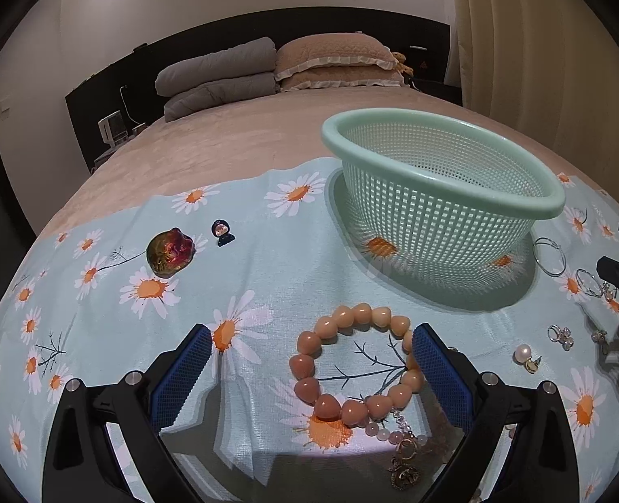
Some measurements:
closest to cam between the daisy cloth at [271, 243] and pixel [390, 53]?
daisy cloth at [271, 243]
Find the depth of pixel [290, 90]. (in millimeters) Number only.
1077
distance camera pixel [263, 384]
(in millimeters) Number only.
104
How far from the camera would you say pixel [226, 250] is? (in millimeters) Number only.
193
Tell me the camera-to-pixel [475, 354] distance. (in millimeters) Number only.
114
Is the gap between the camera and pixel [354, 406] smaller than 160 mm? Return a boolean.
true
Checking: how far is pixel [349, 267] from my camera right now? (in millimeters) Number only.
168
